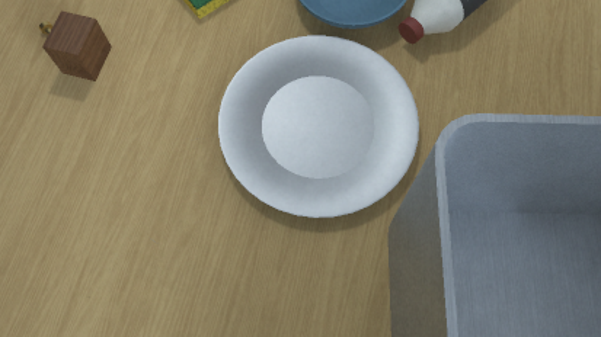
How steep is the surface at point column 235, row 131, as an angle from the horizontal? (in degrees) 16°
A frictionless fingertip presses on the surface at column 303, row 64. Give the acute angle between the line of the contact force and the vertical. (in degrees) 18°
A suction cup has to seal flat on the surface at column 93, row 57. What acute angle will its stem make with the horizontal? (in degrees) 0°
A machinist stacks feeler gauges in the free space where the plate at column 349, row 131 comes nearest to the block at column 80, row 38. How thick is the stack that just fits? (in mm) 161 mm
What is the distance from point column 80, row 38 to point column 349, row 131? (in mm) 324 mm
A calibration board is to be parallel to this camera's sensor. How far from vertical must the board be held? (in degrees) 70°
